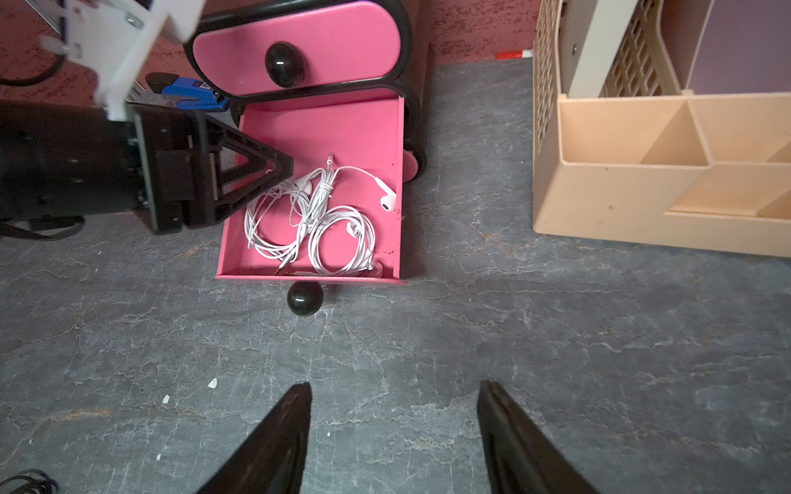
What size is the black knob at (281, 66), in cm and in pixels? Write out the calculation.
Real size ≈ 2.9 cm
Edge pixels: (268, 74), (301, 55)
Size in pixels = sqrt((301 - 268)^2 + (74 - 55)^2) = 38 px
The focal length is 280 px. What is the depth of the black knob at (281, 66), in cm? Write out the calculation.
Distance = focal length * real size / size in pixels = 280 * 2.9 / 38 = 21.4 cm
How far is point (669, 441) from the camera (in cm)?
18.3
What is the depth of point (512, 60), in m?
0.41
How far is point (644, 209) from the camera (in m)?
0.21
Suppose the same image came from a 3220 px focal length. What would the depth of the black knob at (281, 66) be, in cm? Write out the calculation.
Distance = focal length * real size / size in pixels = 3220 * 2.9 / 38 = 245.7 cm
